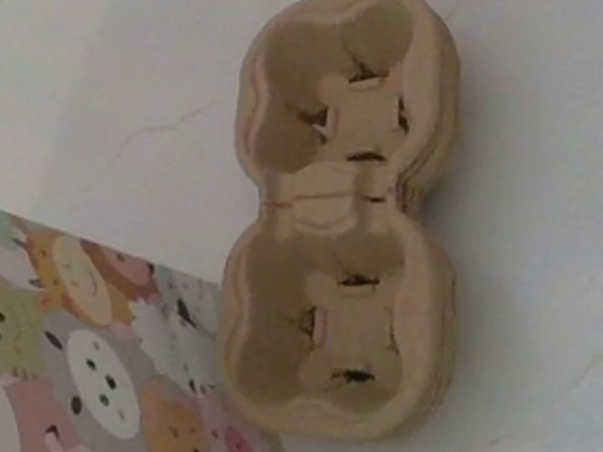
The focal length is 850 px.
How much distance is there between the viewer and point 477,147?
44.5 cm

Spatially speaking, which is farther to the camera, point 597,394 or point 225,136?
point 225,136

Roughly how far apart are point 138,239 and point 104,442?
233mm

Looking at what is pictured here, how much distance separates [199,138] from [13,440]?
289 millimetres

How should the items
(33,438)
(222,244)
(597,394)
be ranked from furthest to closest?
(222,244), (597,394), (33,438)

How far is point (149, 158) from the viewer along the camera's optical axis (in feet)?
1.81

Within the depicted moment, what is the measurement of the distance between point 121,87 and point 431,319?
316 mm

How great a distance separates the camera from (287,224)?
0.41 m

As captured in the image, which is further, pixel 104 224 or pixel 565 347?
pixel 104 224

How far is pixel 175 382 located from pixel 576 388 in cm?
17.7

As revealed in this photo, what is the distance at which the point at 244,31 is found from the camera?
0.54 m

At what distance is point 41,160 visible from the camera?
606 mm

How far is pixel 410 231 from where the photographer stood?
1.224 feet

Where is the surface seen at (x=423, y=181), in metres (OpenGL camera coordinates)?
(0.054, 0.021, -0.400)

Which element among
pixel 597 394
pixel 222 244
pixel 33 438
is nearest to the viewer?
pixel 33 438

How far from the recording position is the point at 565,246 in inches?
16.19

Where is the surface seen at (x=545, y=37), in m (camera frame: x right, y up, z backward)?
(0.120, 0.094, -0.442)

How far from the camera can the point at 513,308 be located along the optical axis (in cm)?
41.5

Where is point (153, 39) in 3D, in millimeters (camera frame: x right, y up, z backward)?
(-103, 130, -579)

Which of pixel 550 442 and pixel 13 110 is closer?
pixel 550 442

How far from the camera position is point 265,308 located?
1.354ft

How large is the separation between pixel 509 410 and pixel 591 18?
192 millimetres

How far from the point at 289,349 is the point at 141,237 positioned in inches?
6.35
